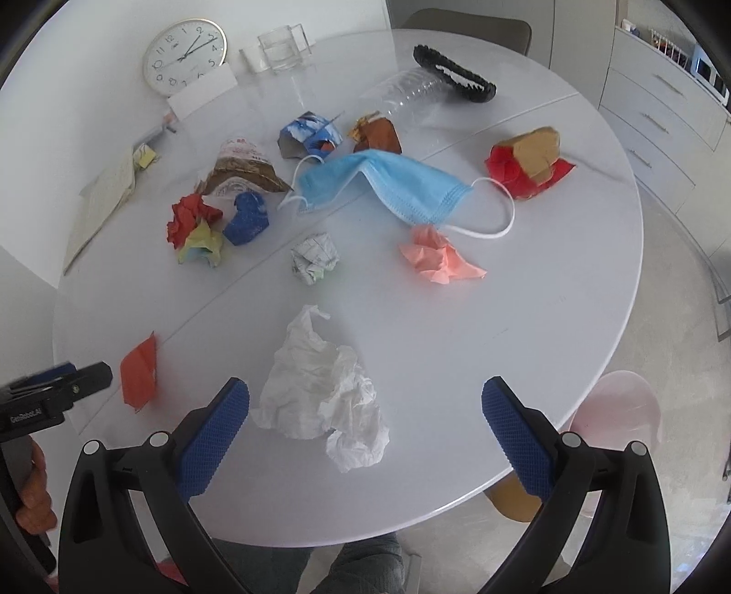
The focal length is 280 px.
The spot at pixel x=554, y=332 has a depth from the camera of 0.163 m.
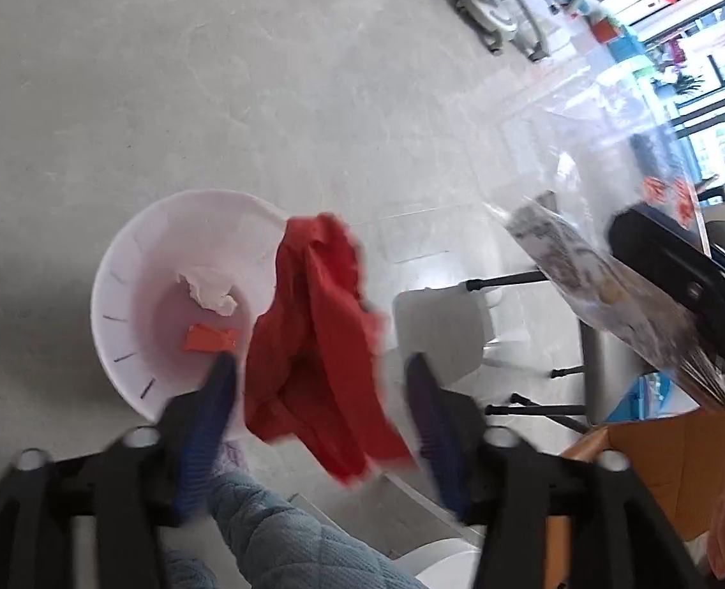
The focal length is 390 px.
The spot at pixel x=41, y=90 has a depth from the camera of 0.645 m.
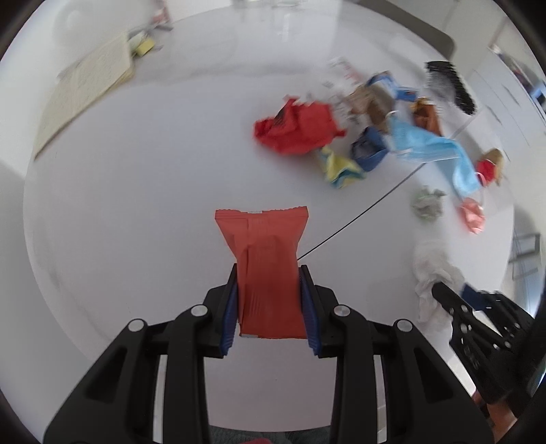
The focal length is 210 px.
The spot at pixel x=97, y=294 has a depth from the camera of 0.158 m.
